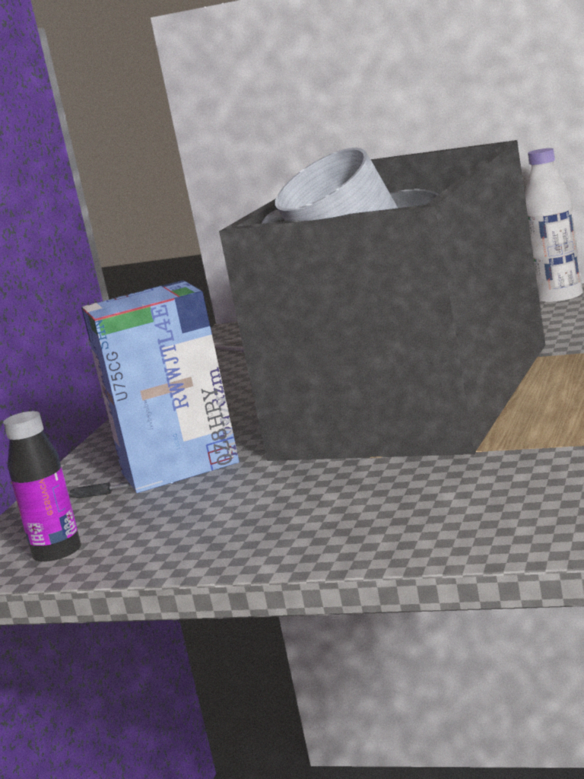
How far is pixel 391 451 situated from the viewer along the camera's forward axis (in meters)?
1.171

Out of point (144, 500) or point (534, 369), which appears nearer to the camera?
point (144, 500)

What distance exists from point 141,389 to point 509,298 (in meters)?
0.367

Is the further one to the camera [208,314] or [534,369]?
[208,314]

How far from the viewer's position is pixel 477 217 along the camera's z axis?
1.189 metres

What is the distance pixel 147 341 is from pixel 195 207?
1.992ft

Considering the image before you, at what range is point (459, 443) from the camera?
3.750ft

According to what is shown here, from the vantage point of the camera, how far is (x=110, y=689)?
1.738m

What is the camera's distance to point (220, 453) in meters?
1.225

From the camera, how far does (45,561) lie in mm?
1095

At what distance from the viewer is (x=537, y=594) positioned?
3.010 ft

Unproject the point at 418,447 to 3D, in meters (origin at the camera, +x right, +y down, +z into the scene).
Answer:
(0.112, 0.051, 1.159)

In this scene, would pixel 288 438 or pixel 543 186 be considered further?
pixel 543 186

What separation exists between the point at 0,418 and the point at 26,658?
0.934 ft

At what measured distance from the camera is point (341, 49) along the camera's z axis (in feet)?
5.334

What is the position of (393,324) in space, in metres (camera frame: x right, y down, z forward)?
(0.087, -0.056, 1.127)

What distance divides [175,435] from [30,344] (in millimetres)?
474
